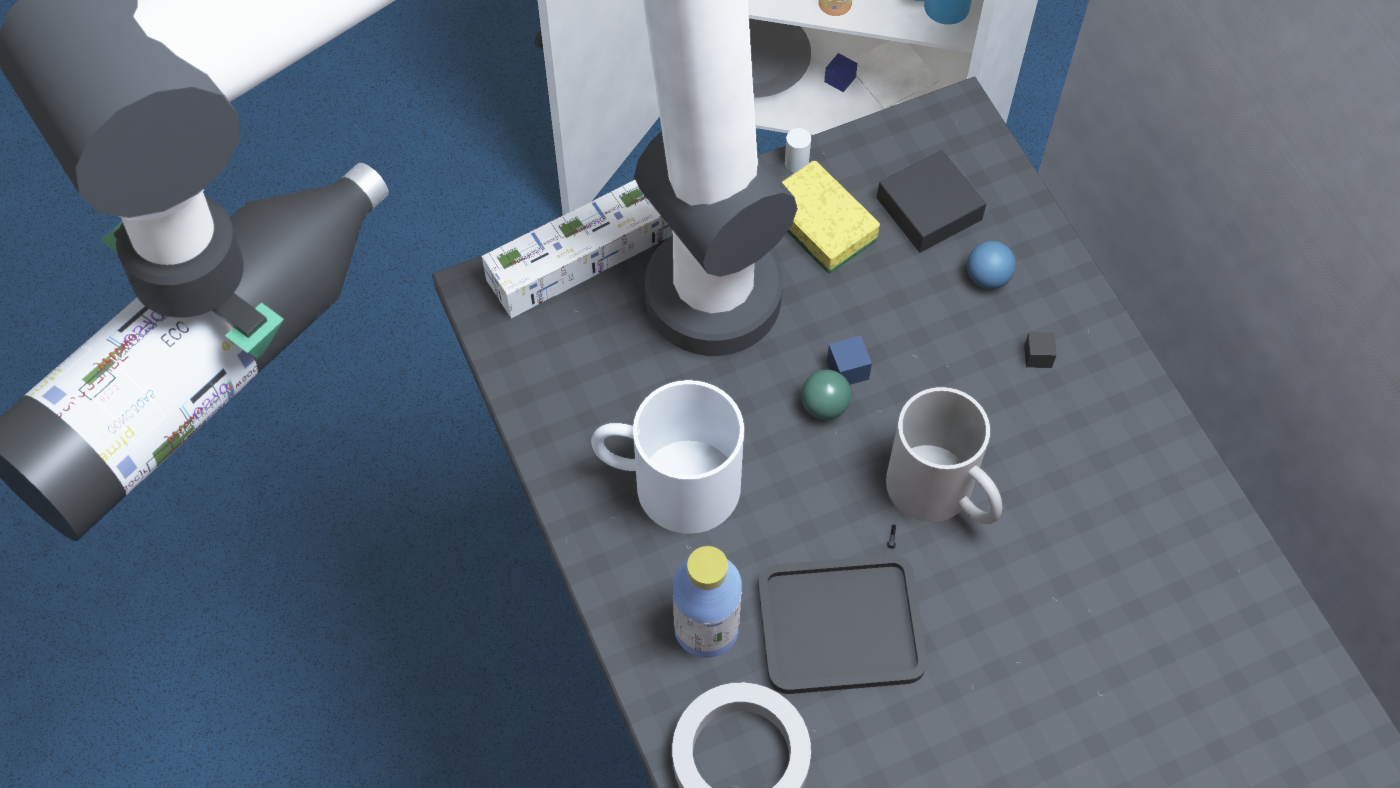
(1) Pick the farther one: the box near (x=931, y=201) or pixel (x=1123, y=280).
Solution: Pixel (x=1123, y=280).
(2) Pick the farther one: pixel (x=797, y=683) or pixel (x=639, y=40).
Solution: Pixel (x=639, y=40).
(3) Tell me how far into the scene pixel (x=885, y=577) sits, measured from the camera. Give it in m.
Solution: About 1.44 m.
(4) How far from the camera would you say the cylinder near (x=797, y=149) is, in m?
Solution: About 1.60 m.
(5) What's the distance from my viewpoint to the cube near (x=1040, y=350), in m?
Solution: About 1.52 m.
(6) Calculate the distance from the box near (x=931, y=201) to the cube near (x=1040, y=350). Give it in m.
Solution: About 0.17 m.
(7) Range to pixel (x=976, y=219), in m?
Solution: About 1.60 m.
